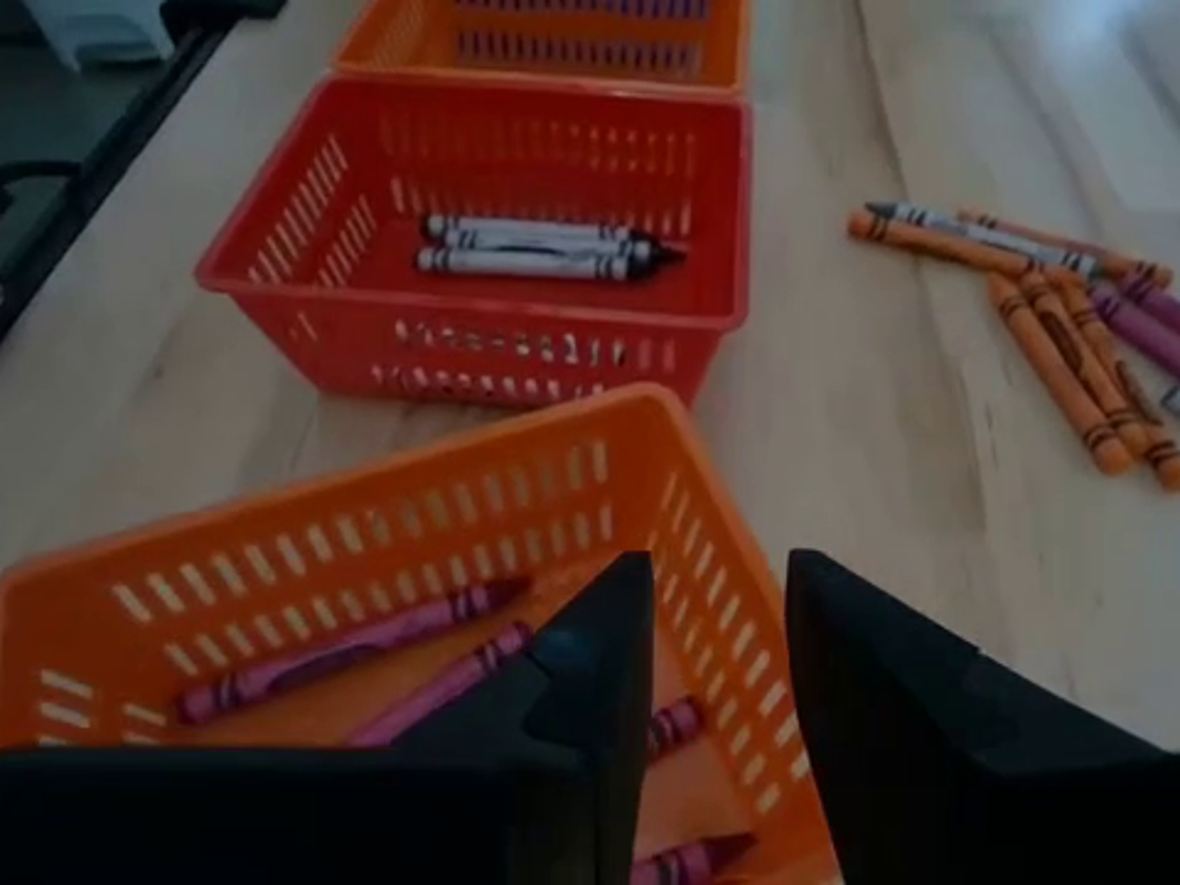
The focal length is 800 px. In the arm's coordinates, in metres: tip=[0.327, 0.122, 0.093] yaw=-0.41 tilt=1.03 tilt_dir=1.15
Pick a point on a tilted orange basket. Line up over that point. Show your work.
Tilted orange basket: at (143, 591)
Where the gripper would land: (674, 796)
Error right in the image ≈ -0.121 m
Error up in the image ≈ 0.032 m
Image right, in the arm's axes = (cos(yaw), sin(yaw)) = (cos(-0.41), sin(-0.41)) = (0.917, -0.399)
Image up, in the arm's axes = (-sin(yaw), cos(yaw)) = (0.399, 0.917)
Move = error right × image right + error up × image up = -0.121 × (0.917, -0.399) + 0.032 × (0.399, 0.917) = (-0.098, 0.078) m
Target = tip + move = (0.327, 0.122) + (-0.098, 0.078) = (0.229, 0.200) m
Distance to move = √((-0.098)² + 0.078²) = 0.125 m
Lined up to begin with (within 0.02 m)? 0.125 ≥ 0.02, so no
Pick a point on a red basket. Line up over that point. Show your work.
Red basket: at (657, 173)
Where the gripper would land: (674, 796)
Error right in the image ≈ -0.003 m
Error up in the image ≈ 0.211 m
Image right, in the arm's axes = (cos(yaw), sin(yaw)) = (cos(-0.41), sin(-0.41)) = (0.917, -0.399)
Image up, in the arm's axes = (-sin(yaw), cos(yaw)) = (0.399, 0.917)
Move = error right × image right + error up × image up = -0.003 × (0.917, -0.399) + 0.211 × (0.399, 0.917) = (0.081, 0.195) m
Target = tip + move = (0.327, 0.122) + (0.081, 0.195) = (0.408, 0.317) m
Distance to move = √(0.081² + 0.195²) = 0.211 m
Lined up to begin with (within 0.02 m)? 0.211 ≥ 0.02, so no
